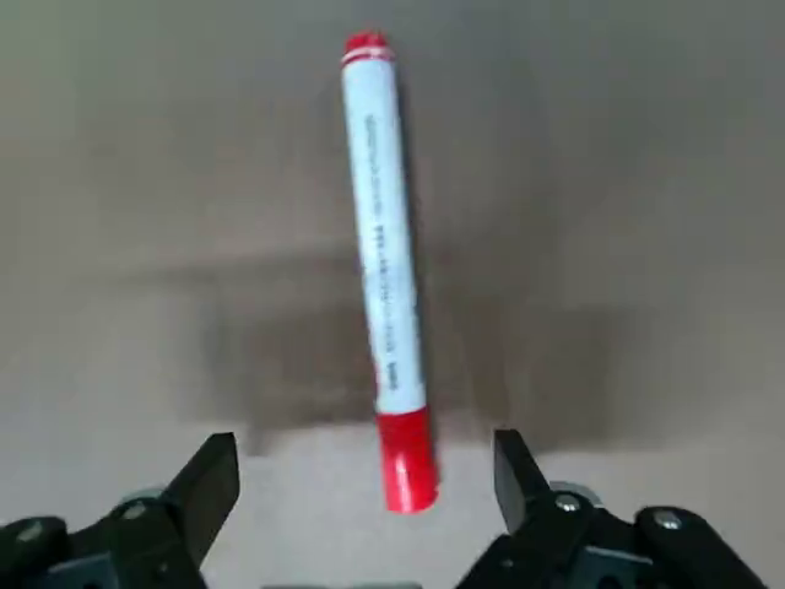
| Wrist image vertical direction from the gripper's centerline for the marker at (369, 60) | Up |
